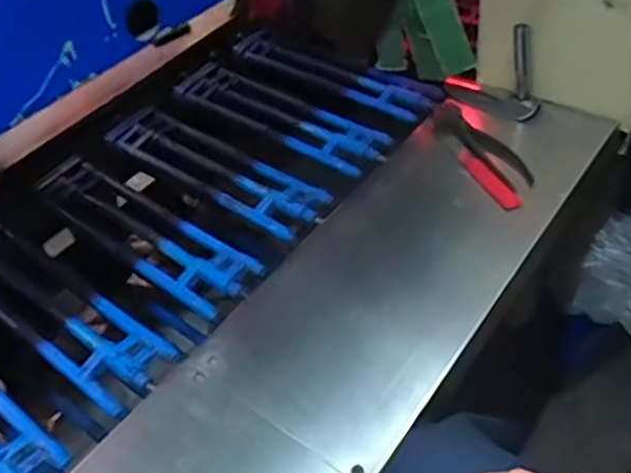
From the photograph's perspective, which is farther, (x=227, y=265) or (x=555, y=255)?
(x=555, y=255)

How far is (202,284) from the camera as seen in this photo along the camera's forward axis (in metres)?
0.804

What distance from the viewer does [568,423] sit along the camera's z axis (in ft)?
4.324

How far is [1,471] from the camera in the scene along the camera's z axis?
2.207 ft

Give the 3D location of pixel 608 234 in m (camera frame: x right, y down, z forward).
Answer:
(0.503, -0.002, 1.075)

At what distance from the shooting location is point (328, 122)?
1008mm

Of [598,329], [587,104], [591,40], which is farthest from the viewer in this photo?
[598,329]

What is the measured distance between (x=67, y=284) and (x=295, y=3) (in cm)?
59.2

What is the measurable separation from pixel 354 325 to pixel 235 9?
74.5 cm

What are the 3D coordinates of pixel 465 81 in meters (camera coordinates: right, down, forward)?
(0.230, -0.239, 0.962)

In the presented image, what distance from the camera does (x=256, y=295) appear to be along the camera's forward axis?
758 millimetres

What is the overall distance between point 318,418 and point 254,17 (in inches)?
31.70

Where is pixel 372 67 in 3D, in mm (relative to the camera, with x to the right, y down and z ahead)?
(96, -287, 1072)

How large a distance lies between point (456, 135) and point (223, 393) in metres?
0.458

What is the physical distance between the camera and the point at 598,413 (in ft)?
4.335

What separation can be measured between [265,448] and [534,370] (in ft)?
2.881

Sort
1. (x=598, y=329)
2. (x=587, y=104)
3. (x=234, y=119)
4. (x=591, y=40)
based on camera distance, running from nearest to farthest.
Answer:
(x=591, y=40) → (x=587, y=104) → (x=234, y=119) → (x=598, y=329)

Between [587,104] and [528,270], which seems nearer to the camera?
[587,104]

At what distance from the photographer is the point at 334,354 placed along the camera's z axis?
66.9 centimetres

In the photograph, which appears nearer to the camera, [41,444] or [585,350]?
[41,444]

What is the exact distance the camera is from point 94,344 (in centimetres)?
77.1

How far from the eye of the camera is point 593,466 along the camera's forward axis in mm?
1273

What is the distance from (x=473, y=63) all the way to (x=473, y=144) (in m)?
0.156
